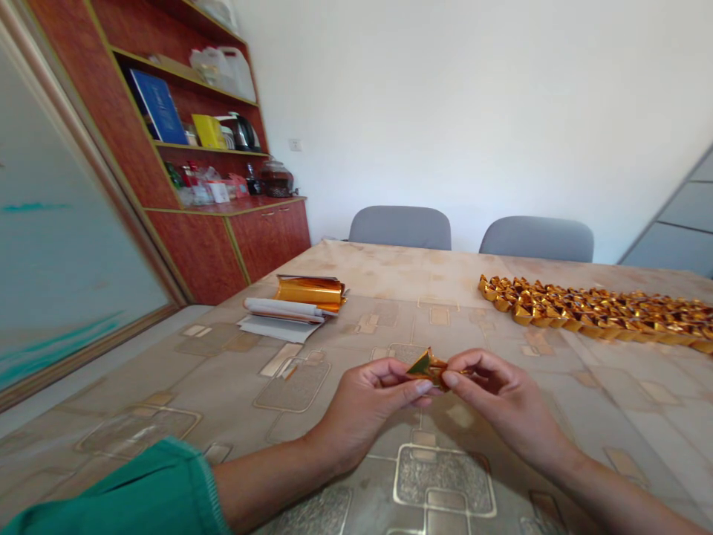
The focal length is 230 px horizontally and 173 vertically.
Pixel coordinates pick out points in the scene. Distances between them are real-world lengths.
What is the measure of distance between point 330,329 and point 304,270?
28.2 centimetres

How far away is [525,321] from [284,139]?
1.99m

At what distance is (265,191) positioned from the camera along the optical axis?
5.987 ft

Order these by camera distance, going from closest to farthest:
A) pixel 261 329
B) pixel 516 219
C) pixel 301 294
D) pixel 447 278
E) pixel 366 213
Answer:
pixel 261 329 → pixel 301 294 → pixel 447 278 → pixel 516 219 → pixel 366 213

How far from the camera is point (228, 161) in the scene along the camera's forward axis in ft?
5.25

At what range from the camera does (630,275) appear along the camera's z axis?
1.917 feet

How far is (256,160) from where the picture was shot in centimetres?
174.8

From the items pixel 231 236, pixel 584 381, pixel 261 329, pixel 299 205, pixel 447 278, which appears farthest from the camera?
pixel 299 205

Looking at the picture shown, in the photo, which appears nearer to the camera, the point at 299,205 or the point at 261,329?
the point at 261,329

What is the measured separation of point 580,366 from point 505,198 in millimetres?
1467

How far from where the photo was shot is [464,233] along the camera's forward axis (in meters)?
1.49

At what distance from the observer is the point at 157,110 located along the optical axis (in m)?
1.14

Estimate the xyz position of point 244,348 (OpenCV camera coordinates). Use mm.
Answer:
(-162, 161, 396)

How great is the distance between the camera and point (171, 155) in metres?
1.32

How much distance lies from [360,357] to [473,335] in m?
0.20

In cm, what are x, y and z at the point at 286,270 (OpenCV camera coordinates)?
(-17.9, 0.8, 67.6)

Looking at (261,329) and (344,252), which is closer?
(261,329)

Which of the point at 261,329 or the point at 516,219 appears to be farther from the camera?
the point at 516,219

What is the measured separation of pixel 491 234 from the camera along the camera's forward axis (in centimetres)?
79.2

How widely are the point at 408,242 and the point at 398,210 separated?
0.565 feet

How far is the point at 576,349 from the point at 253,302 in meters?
0.56

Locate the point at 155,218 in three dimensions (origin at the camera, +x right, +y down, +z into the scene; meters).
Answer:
(-0.954, -0.320, 1.361)

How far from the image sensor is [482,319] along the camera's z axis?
425 mm
